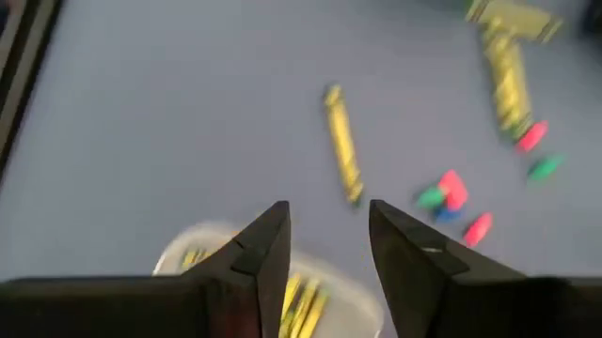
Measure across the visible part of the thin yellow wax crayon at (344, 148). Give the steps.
Physical span: about 8.7 cm
Opposite edges: (330, 87), (357, 204)
Span in pixels = sqrt((357 - 330)^2 + (204 - 87)^2) = 120 px
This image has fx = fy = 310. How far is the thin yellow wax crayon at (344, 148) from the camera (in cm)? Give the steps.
Depth = focal length * physical span / span in pixels = 310 * 8.7 / 120 = 22.5 cm
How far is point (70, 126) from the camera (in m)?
0.191
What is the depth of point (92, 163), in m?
0.195
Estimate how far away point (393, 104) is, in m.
0.227
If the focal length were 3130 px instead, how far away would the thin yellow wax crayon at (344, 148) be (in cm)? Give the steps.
Depth = focal length * physical span / span in pixels = 3130 * 8.7 / 120 = 226.9 cm
